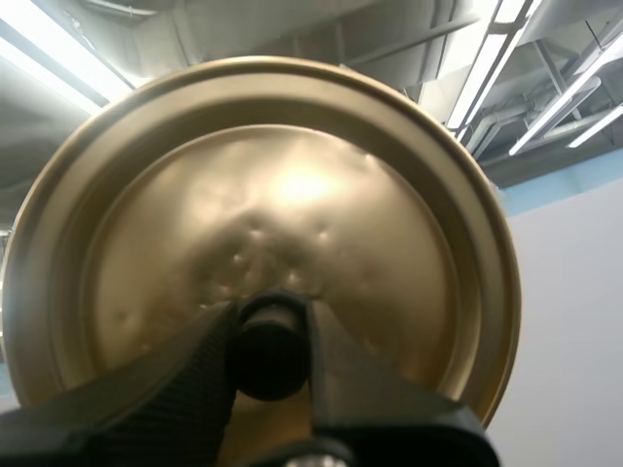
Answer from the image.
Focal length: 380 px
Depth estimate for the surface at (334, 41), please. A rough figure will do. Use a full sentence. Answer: The camera sees the surface at (334, 41) at a depth of 5 feet.
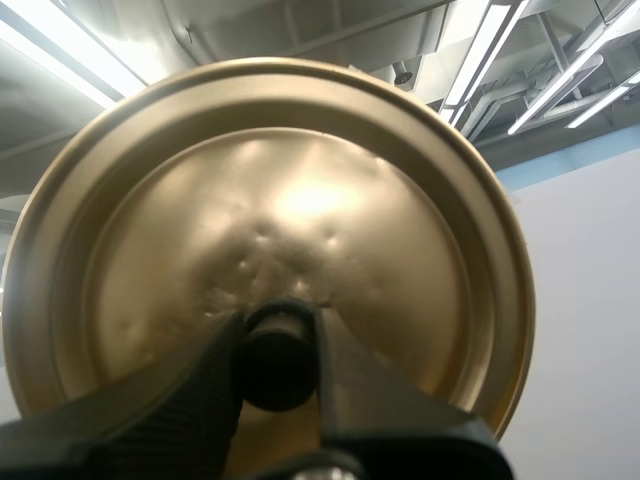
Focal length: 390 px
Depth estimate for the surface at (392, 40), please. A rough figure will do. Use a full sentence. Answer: The camera sees the surface at (392, 40) at a depth of 6 feet.
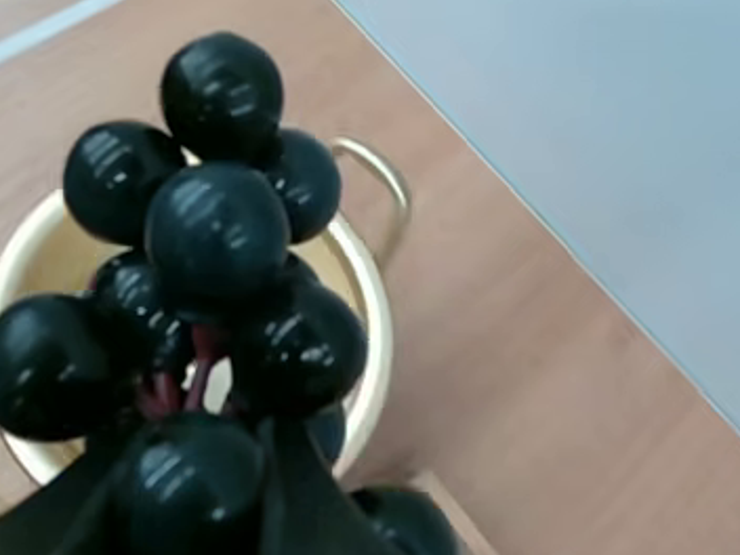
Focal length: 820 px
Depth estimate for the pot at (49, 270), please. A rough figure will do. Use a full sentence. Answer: The camera sees the pot at (49, 270) at a depth of 1 foot.
